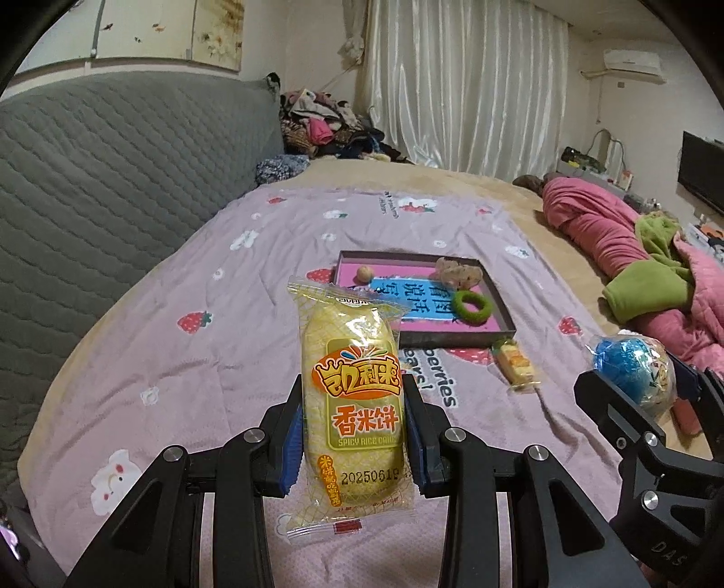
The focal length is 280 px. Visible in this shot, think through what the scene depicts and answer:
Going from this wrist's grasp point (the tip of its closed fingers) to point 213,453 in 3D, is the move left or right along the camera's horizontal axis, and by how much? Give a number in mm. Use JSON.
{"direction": "left", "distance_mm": 45}

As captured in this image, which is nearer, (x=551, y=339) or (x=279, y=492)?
(x=279, y=492)

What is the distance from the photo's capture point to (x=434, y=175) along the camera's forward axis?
1331 millimetres

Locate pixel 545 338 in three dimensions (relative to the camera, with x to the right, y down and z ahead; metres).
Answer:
(0.336, 0.052, 0.418)

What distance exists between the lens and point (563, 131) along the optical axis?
6.569 ft

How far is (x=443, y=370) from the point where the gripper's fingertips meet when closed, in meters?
0.28

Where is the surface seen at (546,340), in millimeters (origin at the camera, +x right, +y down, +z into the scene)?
(336, 56, 413)

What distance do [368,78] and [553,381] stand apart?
271.9 cm

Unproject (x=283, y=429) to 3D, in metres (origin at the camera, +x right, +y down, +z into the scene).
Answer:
(-0.024, 0.038, 0.081)

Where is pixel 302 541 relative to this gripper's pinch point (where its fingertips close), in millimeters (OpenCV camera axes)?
(-53, 187, 64)

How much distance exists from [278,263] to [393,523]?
0.51 m

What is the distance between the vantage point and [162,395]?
11.73 inches

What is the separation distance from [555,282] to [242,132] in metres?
1.33

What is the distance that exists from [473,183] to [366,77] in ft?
5.50

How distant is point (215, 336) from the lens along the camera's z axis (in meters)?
0.40

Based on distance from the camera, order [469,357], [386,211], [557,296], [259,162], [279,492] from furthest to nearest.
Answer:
[259,162]
[386,211]
[557,296]
[469,357]
[279,492]

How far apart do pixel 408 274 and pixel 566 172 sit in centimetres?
300.0

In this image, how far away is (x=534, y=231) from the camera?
2.733 feet

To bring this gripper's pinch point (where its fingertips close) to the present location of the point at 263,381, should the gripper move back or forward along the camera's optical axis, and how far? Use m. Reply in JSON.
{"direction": "forward", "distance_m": 0.214}

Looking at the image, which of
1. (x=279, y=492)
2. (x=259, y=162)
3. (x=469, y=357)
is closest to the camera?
(x=279, y=492)

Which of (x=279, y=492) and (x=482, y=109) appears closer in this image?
(x=279, y=492)

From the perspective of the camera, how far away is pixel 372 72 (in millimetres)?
1846

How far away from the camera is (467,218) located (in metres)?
0.82

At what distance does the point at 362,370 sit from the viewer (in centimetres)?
10.0

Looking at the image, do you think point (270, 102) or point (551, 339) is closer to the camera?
point (551, 339)

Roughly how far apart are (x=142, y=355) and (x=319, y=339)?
40.1cm

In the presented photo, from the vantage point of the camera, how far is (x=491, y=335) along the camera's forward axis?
0.40 meters
